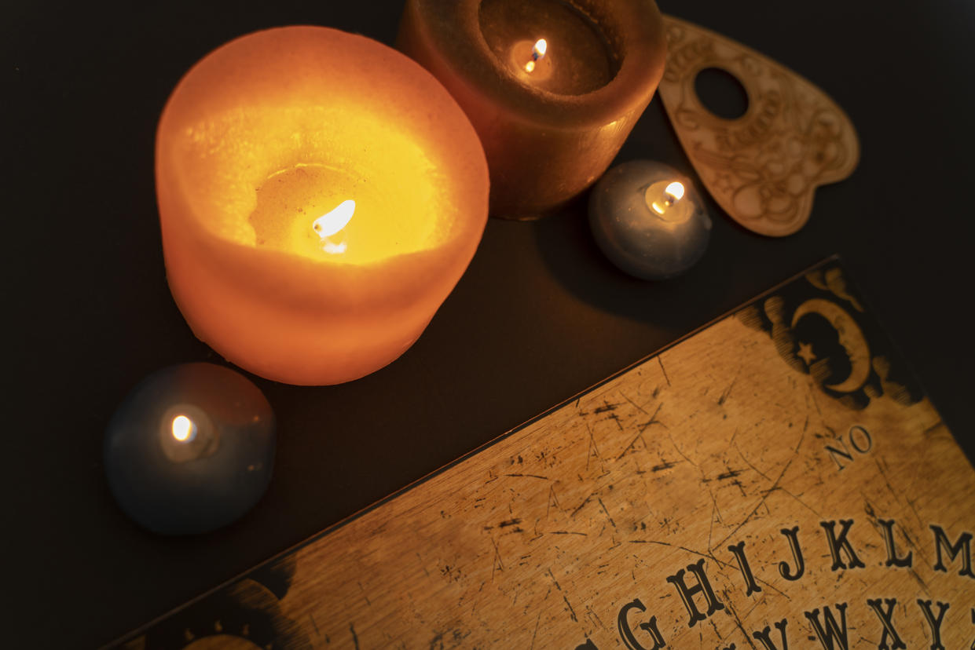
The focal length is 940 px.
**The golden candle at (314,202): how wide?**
9.4 cm.

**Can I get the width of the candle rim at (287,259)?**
9.1 cm.

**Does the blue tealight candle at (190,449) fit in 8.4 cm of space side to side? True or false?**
True.

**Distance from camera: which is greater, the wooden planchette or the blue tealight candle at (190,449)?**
The wooden planchette.

